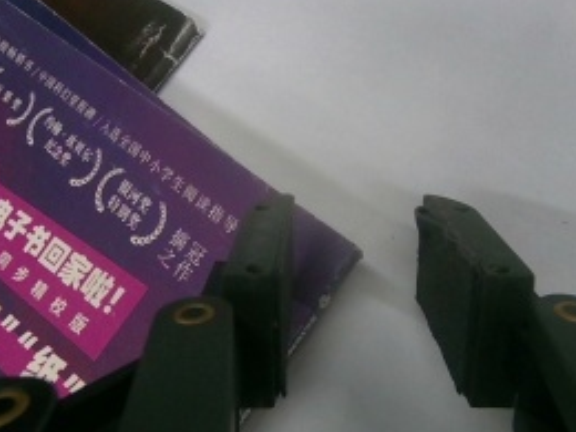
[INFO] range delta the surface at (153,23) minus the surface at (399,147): 0.053 m
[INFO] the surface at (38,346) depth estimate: 0.140 m
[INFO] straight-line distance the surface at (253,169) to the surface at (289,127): 0.016 m
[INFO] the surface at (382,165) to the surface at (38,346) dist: 0.108 m
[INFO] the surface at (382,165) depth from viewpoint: 0.127 m
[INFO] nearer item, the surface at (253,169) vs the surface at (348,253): the surface at (348,253)
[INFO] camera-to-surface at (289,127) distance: 0.144 m
